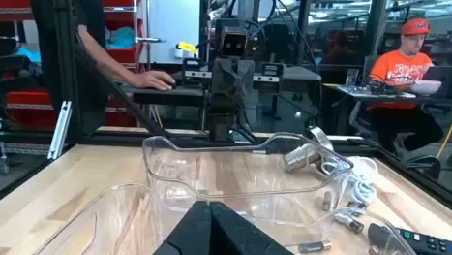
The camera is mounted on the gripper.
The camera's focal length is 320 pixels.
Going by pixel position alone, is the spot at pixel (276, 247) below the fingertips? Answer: Yes.
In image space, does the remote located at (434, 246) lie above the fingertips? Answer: No.
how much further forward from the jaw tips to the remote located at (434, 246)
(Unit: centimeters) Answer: 21.8 centimeters more.
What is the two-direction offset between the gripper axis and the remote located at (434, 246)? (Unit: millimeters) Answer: You'd move 291 millimeters right and 173 millimeters down.
